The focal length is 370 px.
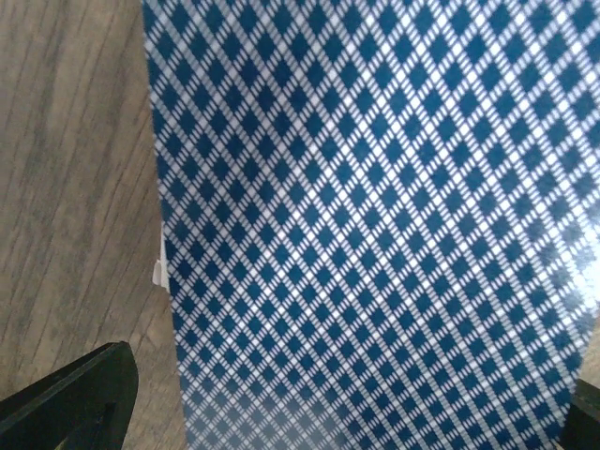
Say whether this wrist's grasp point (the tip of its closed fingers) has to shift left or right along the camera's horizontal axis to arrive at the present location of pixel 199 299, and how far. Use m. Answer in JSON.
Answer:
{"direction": "left", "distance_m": 0.017}

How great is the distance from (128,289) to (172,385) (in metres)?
0.034

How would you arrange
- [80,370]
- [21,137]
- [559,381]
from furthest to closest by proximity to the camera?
1. [21,137]
2. [80,370]
3. [559,381]

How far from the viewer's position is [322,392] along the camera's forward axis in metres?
0.061

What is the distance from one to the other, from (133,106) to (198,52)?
52 millimetres

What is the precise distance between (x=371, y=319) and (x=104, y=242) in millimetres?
81

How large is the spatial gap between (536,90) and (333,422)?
0.058 meters

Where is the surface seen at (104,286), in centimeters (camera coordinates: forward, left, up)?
(10.6, 5.8, -1.7)

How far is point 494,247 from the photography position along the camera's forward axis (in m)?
0.050

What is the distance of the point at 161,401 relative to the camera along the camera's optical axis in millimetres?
116

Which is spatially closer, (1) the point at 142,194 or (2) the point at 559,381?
(2) the point at 559,381

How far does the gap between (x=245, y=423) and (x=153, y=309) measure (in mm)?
54

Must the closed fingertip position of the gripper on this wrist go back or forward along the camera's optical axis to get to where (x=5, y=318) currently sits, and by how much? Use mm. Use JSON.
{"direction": "forward", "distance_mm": 19}

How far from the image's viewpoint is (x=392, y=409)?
0.060 m

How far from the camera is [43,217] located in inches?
4.02

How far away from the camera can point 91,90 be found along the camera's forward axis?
0.090 m

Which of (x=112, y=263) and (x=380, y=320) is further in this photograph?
(x=112, y=263)

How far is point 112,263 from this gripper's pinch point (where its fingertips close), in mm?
61

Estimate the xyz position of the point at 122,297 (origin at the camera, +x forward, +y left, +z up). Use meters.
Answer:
(0.106, 0.053, -0.020)

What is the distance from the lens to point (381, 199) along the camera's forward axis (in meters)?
0.050

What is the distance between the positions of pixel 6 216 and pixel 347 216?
0.105 m

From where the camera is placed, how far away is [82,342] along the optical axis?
4.45 inches

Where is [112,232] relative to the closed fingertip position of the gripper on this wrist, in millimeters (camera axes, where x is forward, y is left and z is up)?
(6, 53, 33)

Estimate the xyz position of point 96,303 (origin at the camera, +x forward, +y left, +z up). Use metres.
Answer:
(0.108, 0.062, -0.022)

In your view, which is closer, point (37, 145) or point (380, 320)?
point (380, 320)

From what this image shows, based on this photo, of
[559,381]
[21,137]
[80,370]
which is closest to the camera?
[559,381]

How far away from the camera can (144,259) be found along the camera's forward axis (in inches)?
4.00
